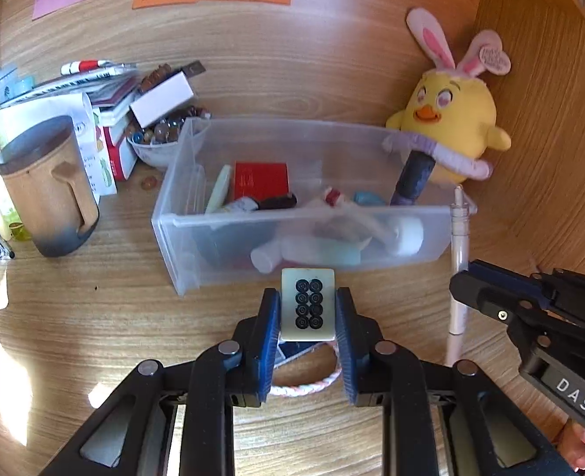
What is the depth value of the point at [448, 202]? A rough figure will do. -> 23 centimeters
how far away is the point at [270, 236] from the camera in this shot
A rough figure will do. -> 18 centimeters
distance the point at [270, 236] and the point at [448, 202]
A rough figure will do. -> 18 centimeters
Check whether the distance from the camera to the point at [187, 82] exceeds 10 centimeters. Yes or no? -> yes
